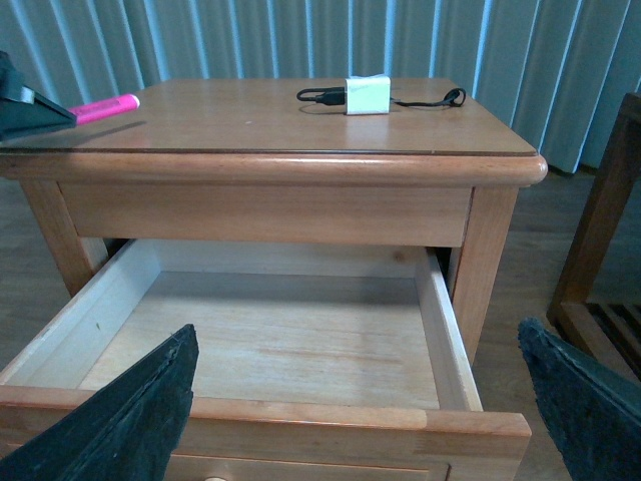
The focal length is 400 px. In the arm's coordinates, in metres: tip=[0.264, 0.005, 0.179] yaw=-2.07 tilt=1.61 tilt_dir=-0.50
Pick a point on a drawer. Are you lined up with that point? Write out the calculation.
Drawer: pixel (300, 416)
Spot straight below the gripper: below the picture
Gap right in the picture ~ -0.024 m
Gap up in the picture ~ 0.077 m
Picture right, in the arm's axes = (cos(yaw), sin(yaw)) = (cos(-2.07), sin(-2.07)) = (-0.479, -0.878)
Picture up, in the arm's axes = (-sin(yaw), cos(yaw)) = (0.878, -0.479)
Move = gap right * picture right + gap up * picture up = -0.024 * (-0.479, -0.878) + 0.077 * (0.878, -0.479) = (0.079, -0.016) m
New position = tip + move = (0.264, 0.005) + (0.079, -0.016) = (0.343, -0.011) m
Distance to move = sqrt(0.079**2 + (-0.016)**2) = 0.081 m
Lined up (within 0.02 m)? 0.081 >= 0.02, so no
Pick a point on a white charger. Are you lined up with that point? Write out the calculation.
White charger: pixel (368, 94)
Spot straight below the gripper: below the picture
Gap right in the picture ~ 0.044 m
Gap up in the picture ~ 0.386 m
Picture right, in the arm's axes = (cos(yaw), sin(yaw)) = (cos(-2.07), sin(-2.07)) = (-0.479, -0.878)
Picture up, in the arm's axes = (-sin(yaw), cos(yaw)) = (0.878, -0.479)
Move = gap right * picture right + gap up * picture up = 0.044 * (-0.479, -0.878) + 0.386 * (0.878, -0.479) = (0.318, -0.224) m
New position = tip + move = (0.264, 0.005) + (0.318, -0.224) = (0.582, -0.219) m
Distance to move = sqrt(0.318**2 + (-0.224)**2) = 0.389 m
Lined up (within 0.02 m)? 0.389 >= 0.02, so no
